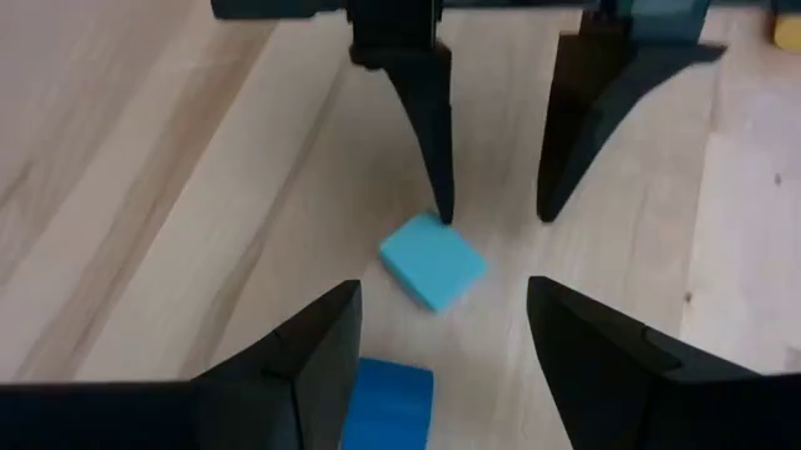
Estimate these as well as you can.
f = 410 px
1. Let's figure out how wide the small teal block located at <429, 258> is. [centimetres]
approximately 3.7 centimetres
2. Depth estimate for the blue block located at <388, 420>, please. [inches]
approximately 5.8 inches
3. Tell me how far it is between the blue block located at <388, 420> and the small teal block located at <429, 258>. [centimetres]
approximately 6.4 centimetres
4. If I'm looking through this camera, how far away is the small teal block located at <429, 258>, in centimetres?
approximately 16.9 centimetres
